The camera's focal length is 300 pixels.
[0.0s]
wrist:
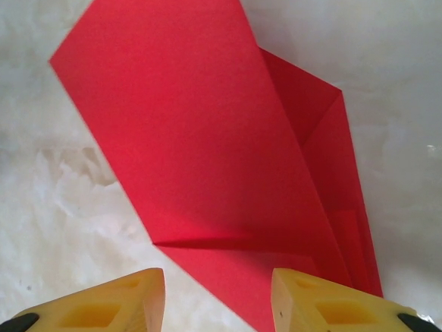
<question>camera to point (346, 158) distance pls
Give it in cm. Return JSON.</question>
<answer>{"result_cm": 10.4}</answer>
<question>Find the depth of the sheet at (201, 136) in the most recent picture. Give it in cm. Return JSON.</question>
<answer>{"result_cm": 9.9}</answer>
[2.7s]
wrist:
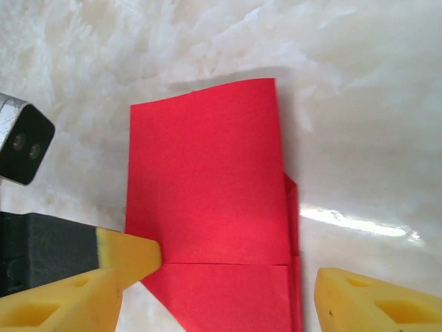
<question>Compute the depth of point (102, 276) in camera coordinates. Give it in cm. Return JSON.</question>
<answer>{"result_cm": 8.2}</answer>
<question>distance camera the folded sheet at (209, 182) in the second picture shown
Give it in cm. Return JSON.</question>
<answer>{"result_cm": 16.8}</answer>
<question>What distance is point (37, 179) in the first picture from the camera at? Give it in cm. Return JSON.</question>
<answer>{"result_cm": 18.2}</answer>
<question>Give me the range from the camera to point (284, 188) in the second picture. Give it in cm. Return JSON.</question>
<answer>{"result_cm": 15.3}</answer>
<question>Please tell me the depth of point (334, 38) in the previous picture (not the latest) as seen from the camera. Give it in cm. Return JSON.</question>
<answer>{"result_cm": 10.3}</answer>
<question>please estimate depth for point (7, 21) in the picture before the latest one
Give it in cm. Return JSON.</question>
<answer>{"result_cm": 17.6}</answer>
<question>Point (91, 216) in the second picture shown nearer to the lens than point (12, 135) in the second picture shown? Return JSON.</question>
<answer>{"result": false}</answer>
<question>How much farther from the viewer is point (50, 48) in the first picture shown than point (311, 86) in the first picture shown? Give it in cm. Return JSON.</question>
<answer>{"result_cm": 5.7}</answer>
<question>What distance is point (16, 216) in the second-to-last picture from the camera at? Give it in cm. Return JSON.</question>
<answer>{"result_cm": 19.8}</answer>
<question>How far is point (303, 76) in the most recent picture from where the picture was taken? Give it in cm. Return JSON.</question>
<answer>{"result_cm": 16.6}</answer>
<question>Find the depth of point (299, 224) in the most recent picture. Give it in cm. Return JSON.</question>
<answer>{"result_cm": 15.6}</answer>
